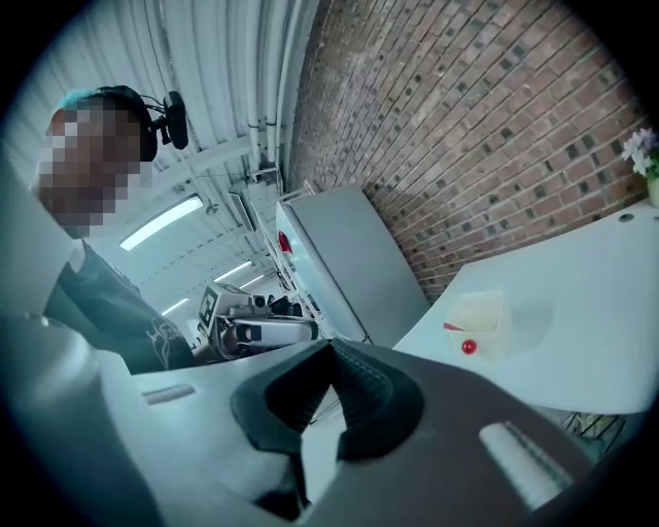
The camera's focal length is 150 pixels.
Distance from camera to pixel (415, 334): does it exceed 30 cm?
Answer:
Yes
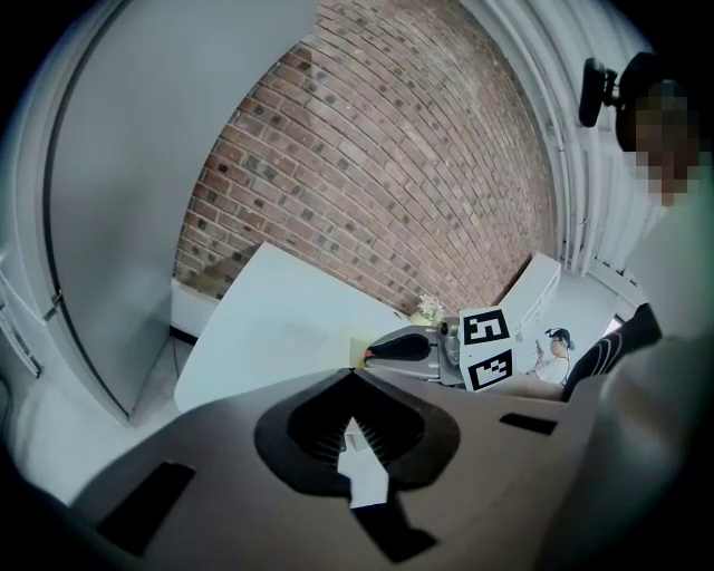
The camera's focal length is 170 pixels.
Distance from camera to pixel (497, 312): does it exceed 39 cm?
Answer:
No
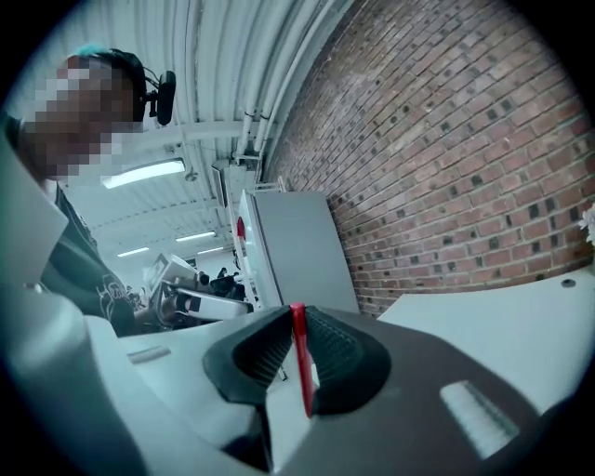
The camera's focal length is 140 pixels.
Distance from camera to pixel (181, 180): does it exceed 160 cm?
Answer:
Yes
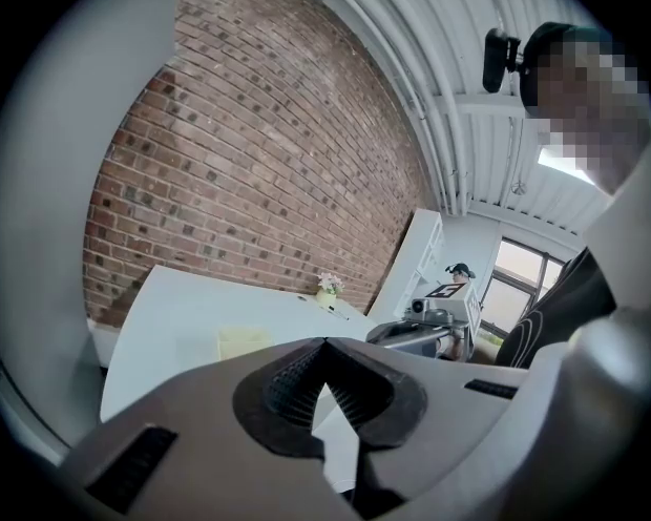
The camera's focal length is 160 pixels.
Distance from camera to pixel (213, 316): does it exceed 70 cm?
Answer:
No
